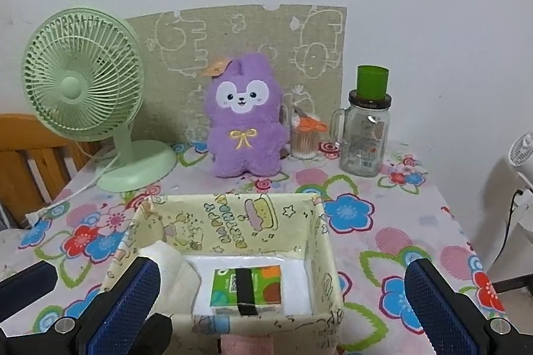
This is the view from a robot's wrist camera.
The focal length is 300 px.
Relative to the pale yellow cartoon-print box at pixel (x=225, y=223), the purple plush toy at pixel (x=247, y=138) is, in the camera's directions, 1 cm right, 11 cm up and 17 cm forward.
In image terms, the vertical direction the green desk fan must move to reach the pale yellow cartoon-print box at pixel (x=225, y=223) is down.
The horizontal direction the green desk fan must move in the image to reach the pale yellow cartoon-print box at pixel (x=225, y=223) is right.
the purple plush toy is the destination; in depth from the camera, the green desk fan goes farther
